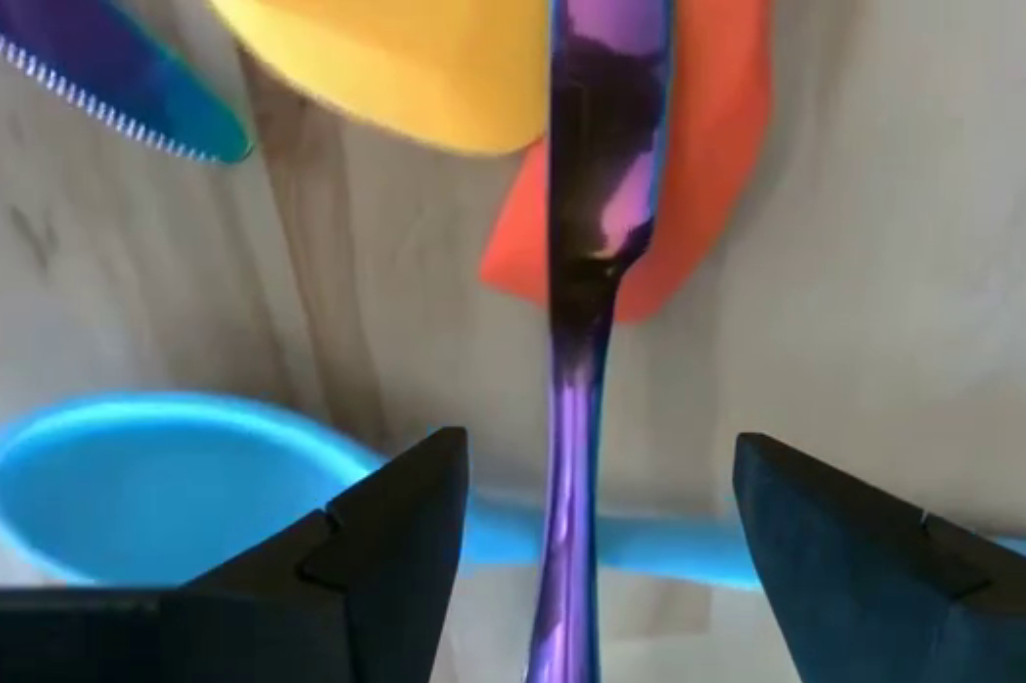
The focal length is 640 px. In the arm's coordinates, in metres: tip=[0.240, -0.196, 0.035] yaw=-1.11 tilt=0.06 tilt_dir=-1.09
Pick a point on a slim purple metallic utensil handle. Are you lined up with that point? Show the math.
Slim purple metallic utensil handle: at (576, 451)
Going straight down, the gripper lands at: (588, 428)
Gap right in the picture: about -0.002 m
Gap up in the picture: about -0.004 m
Picture right, in the arm's axes = (cos(yaw), sin(yaw)) = (cos(-1.11), sin(-1.11)) = (0.445, -0.896)
Picture up, in the arm's axes = (-sin(yaw), cos(yaw)) = (0.896, 0.445)
Move = gap right * picture right + gap up * picture up = -0.002 * (0.445, -0.896) + (-0.004) * (0.896, 0.445) = (-0.004, 0.000) m
Goal = tip + move = (0.240, -0.196) + (-0.004, 0.000) = (0.236, -0.196) m
Distance to move = sqrt((-0.004)^2 + 0.000^2) = 0.004 m
Lined up (within 0.02 m)? 0.004 < 0.02, so yes
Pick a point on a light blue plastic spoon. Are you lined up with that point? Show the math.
Light blue plastic spoon: at (143, 480)
Going straight down, the gripper lands at: (588, 428)
Gap right in the picture: about -0.096 m
Gap up in the picture: about -0.017 m
Picture right, in the arm's axes = (cos(yaw), sin(yaw)) = (cos(-1.11), sin(-1.11)) = (0.445, -0.896)
Picture up, in the arm's axes = (-sin(yaw), cos(yaw)) = (0.896, 0.445)
Move = gap right * picture right + gap up * picture up = -0.096 * (0.445, -0.896) + (-0.017) * (0.896, 0.445) = (-0.058, 0.078) m
Goal = tip + move = (0.240, -0.196) + (-0.058, 0.078) = (0.182, -0.118) m
Distance to move = sqrt((-0.058)^2 + 0.078^2) = 0.097 m
Lined up (within 0.02 m)? 0.097 >= 0.02, so no
